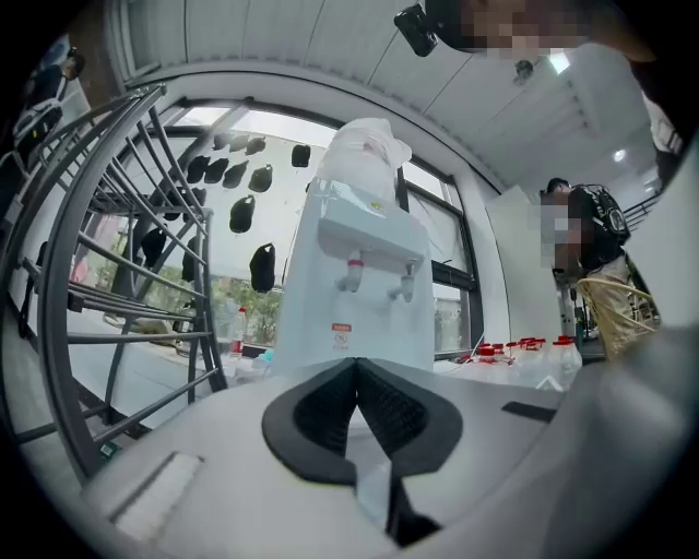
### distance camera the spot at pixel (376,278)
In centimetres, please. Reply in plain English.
Somewhere near 31 cm.

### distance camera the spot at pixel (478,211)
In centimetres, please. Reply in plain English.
Somewhere near 141 cm.

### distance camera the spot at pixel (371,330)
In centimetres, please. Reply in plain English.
Somewhere near 28 cm.

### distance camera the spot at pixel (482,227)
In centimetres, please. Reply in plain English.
Somewhere near 137 cm.

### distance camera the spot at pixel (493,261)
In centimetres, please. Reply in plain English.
Somewhere near 123 cm.

